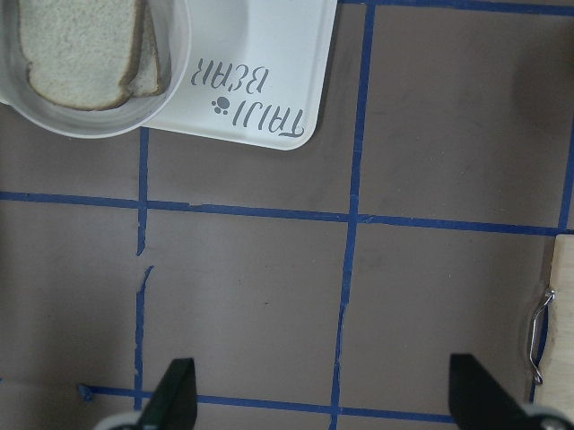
The bread at (81,44) — left of the gripper or not? True or false?
True
